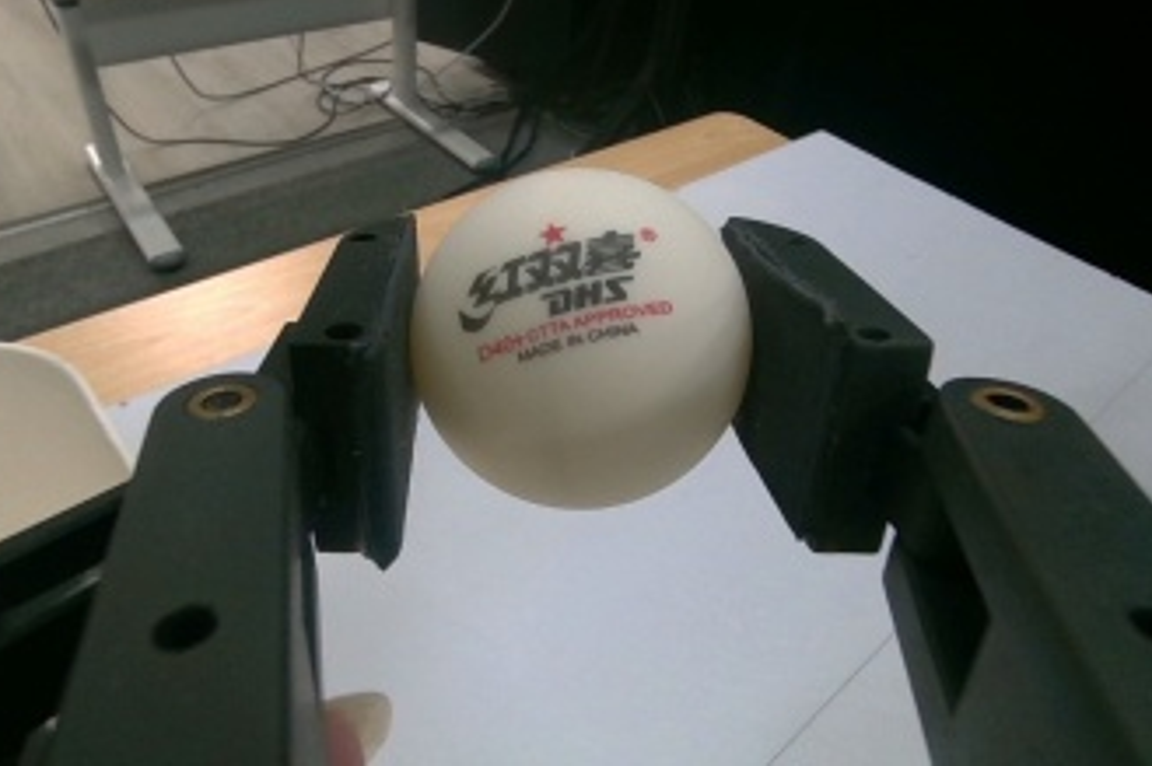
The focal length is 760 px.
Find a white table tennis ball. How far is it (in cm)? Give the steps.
Pixel: (579, 306)
Edge pixels: (579, 169), (579, 505)
Size in pixels = 505 - 169 = 336 px
Actual size ≈ 4.4 cm
Depth = focal length · actual size / size in pixels = 760 · 4.4 / 336 = 10.0 cm
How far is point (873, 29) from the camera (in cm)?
130.1
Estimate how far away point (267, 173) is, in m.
1.795
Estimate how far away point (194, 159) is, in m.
1.802
